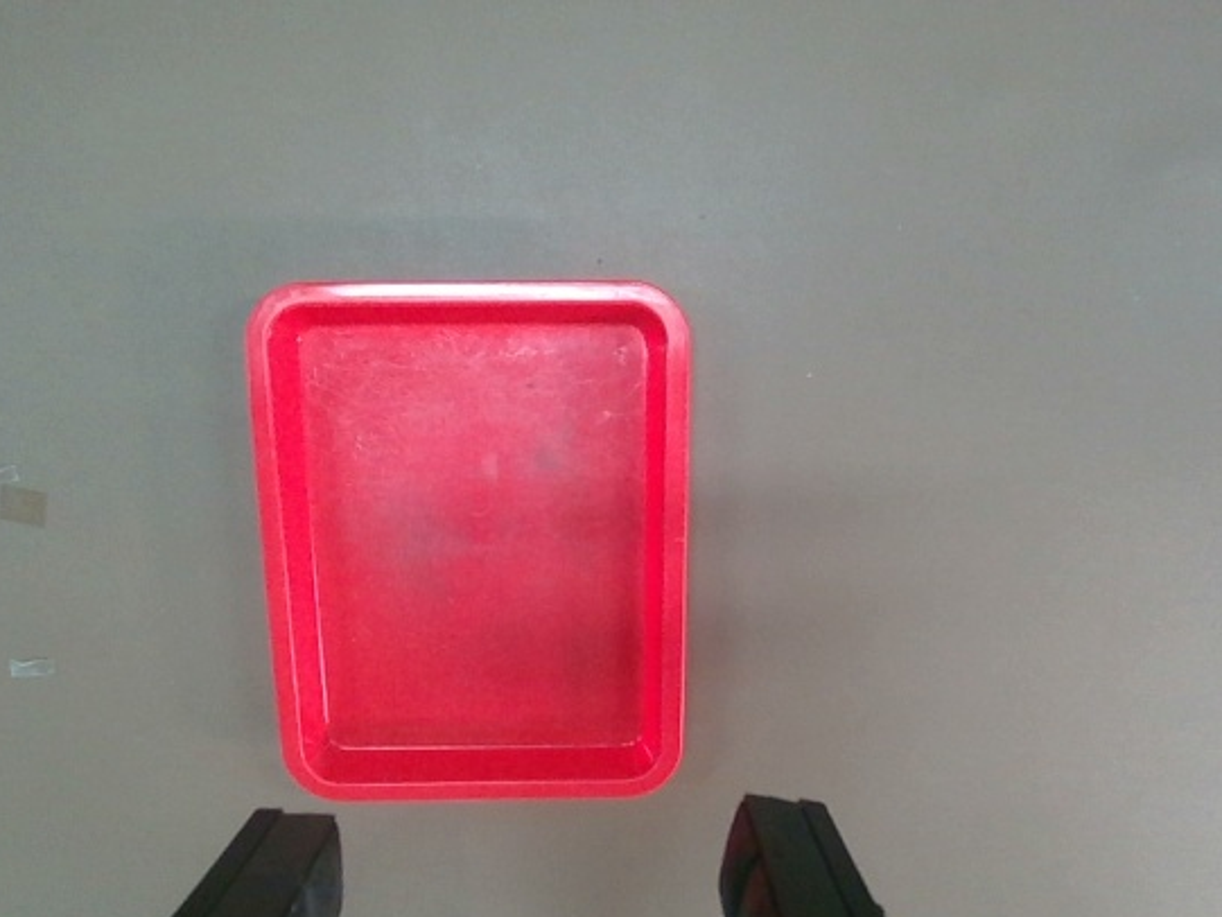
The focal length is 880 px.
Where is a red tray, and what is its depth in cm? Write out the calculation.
Location: (470, 450)
Opposite edges: (468, 286), (472, 796)
Size in pixels = sqrt((472 - 468)^2 + (796 - 286)^2) = 510 px
Physical size ≈ 32.7 cm
Distance = focal length * physical size / size in pixels = 880 * 32.7 / 510 = 56.4 cm
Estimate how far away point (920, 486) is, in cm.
57.1
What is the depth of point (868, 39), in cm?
51.2
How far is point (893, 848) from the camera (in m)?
0.628
